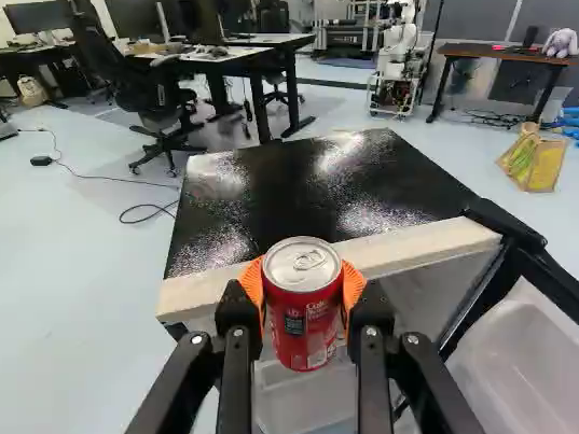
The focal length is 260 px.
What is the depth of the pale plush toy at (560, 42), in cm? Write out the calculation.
Actual size ~ 20.9 cm
Opposite edges: (560, 29), (560, 57)
Size in the image = 57 - 29 = 28 px
Depth = focal length * actual size / size in the image = 260 * 20.9 / 28 = 194.1 cm
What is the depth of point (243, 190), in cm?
44.4
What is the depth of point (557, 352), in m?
0.297
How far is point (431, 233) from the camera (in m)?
0.344
